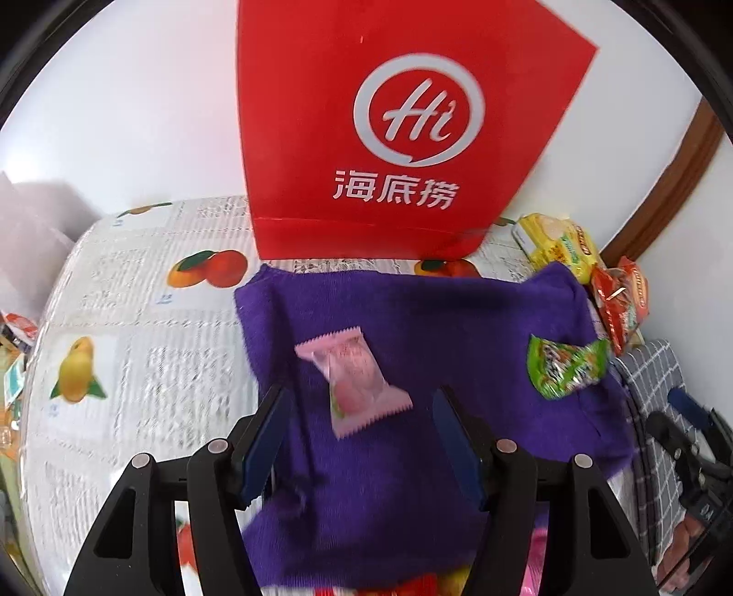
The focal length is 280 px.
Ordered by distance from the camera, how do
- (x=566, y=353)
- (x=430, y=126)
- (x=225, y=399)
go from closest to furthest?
(x=430, y=126) → (x=225, y=399) → (x=566, y=353)

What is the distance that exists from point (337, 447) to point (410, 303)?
0.124m

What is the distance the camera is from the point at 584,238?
0.316 metres

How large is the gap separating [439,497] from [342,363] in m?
0.118

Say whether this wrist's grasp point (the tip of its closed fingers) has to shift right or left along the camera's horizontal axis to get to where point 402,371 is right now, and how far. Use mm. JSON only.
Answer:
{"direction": "right", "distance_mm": 31}

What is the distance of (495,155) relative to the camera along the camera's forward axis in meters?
0.166

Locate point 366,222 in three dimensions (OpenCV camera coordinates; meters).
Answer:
(0.004, -0.079, 0.223)

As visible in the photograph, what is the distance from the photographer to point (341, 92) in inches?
4.84

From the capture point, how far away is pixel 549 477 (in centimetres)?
6.1

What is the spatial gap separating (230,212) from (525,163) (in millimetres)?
298

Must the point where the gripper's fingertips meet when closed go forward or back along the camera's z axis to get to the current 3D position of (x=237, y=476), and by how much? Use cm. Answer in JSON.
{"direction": "back", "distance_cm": 6.6}

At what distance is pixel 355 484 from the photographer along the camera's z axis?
16.1 cm

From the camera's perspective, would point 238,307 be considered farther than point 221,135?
No

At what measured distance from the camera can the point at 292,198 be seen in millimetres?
194

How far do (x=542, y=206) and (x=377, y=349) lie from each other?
0.371 metres

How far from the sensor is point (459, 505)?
0.529 ft

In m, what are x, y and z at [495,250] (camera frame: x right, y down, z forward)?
(0.170, -0.088, 0.326)

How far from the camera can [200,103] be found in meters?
0.185

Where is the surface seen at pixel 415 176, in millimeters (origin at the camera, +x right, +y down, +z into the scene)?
(39, -103, 184)

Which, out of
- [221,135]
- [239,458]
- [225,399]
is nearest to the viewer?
[239,458]

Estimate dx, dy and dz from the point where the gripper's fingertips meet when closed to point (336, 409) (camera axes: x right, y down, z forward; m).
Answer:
(-0.015, 0.019, 0.032)

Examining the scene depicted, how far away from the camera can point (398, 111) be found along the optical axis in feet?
0.447

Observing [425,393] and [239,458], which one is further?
[425,393]

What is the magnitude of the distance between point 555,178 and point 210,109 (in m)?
0.455

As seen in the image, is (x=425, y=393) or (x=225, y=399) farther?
(x=425, y=393)

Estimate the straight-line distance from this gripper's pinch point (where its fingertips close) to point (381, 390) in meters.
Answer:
0.053

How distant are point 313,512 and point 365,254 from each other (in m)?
0.216
